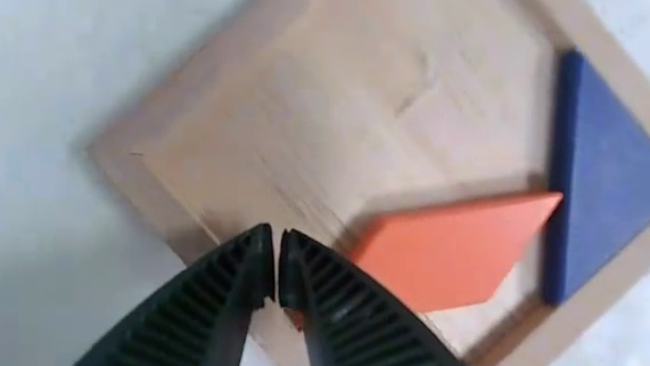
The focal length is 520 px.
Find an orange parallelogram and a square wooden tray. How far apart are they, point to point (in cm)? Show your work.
Orange parallelogram: pixel (445, 247), depth ≈ 14.2 cm
Square wooden tray: pixel (270, 100), depth ≈ 14.2 cm
Difference across the image ≈ 6.3 cm
Depth difference = 14.2 - 14.2 = 0.0 cm
Straight-line distance = √(difference across the image² + depth difference²) = √(6.3² + 0.0²) = 6.3 cm
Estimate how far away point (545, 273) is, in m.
0.147
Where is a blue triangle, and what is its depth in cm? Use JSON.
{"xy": [600, 190], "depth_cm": 14.1}
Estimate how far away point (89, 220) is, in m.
0.139
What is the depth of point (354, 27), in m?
0.145
